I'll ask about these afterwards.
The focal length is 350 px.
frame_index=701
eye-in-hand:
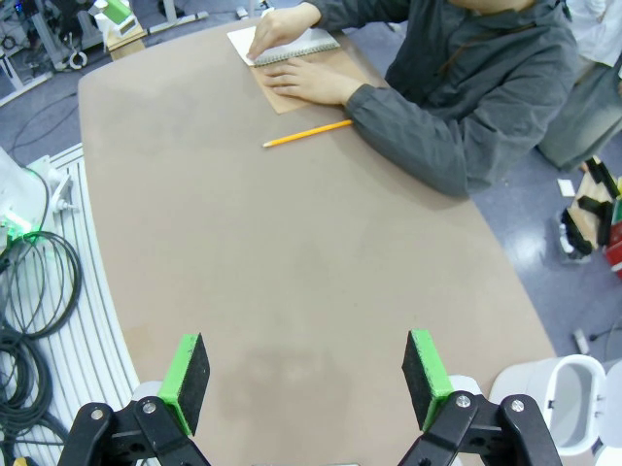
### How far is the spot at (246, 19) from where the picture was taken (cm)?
70.4

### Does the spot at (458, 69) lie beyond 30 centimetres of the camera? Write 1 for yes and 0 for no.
1

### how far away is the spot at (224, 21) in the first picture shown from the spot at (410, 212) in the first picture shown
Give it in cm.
211.3

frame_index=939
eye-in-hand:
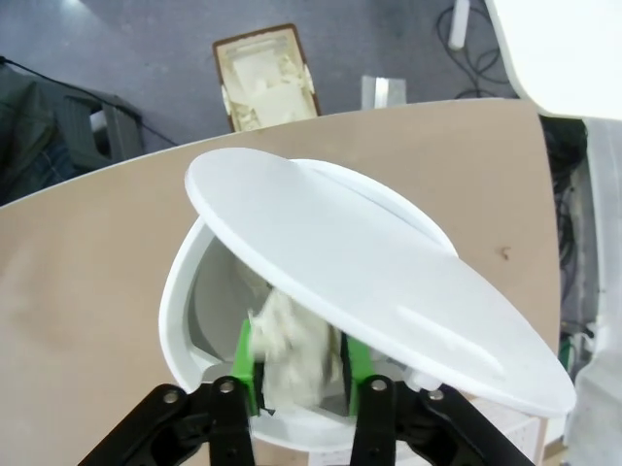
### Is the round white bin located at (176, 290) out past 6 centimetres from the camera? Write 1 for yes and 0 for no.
1

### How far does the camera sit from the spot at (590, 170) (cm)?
111.7

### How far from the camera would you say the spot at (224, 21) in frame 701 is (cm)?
196.3

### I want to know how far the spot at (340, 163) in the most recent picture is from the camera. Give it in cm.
27.9

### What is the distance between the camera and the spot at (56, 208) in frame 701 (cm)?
60.6

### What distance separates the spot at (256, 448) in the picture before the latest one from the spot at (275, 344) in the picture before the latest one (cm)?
14.3

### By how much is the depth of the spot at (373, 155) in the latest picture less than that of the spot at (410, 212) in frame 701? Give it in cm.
26.8

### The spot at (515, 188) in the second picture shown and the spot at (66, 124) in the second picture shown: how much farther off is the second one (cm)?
31.5

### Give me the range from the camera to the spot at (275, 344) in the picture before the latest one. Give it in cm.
45.3

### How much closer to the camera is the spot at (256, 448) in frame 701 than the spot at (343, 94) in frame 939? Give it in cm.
74.7

